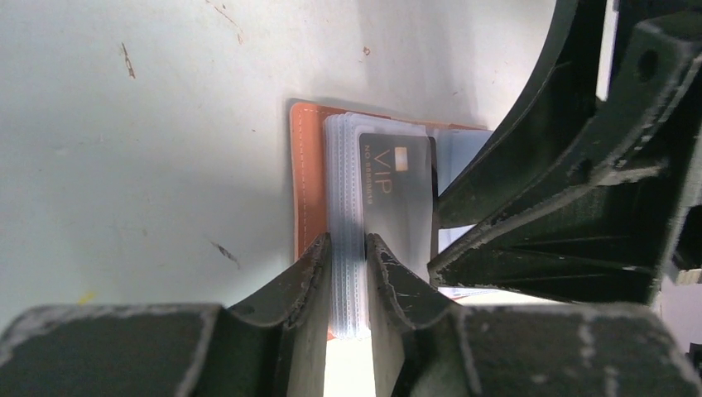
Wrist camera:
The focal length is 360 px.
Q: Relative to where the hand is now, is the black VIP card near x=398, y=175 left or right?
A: right
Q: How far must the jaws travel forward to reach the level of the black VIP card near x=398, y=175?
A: 3.1 cm
